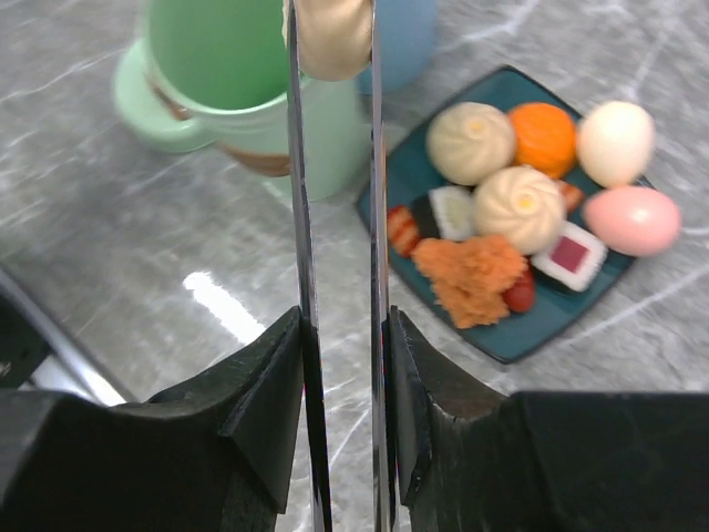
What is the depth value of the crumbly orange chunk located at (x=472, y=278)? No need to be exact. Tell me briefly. Looks like 271 mm.
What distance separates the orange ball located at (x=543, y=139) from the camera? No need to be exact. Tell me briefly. Maybe 309 mm.
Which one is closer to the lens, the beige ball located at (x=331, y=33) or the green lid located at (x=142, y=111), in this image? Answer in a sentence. The beige ball sits closer.
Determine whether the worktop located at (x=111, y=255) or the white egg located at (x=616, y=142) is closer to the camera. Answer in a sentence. The white egg is closest.
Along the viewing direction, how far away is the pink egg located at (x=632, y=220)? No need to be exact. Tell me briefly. 286 mm or so.
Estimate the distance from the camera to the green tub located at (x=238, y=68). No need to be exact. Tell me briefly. About 312 mm.
